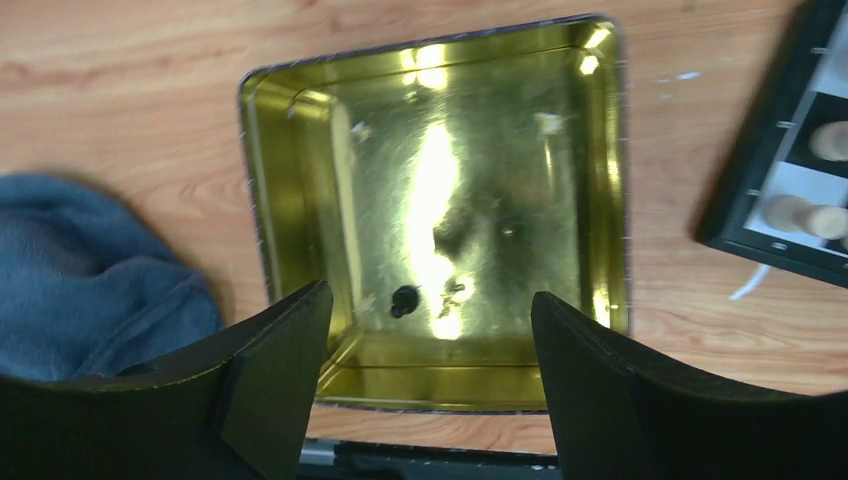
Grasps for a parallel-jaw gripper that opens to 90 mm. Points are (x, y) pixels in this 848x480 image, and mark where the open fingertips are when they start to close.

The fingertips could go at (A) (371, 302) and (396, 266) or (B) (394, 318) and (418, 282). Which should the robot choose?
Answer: B

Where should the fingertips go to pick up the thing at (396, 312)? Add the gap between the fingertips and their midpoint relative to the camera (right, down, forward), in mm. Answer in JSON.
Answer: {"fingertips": [[394, 321], [417, 278]], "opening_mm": 30, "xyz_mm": [-15, 32, 249]}

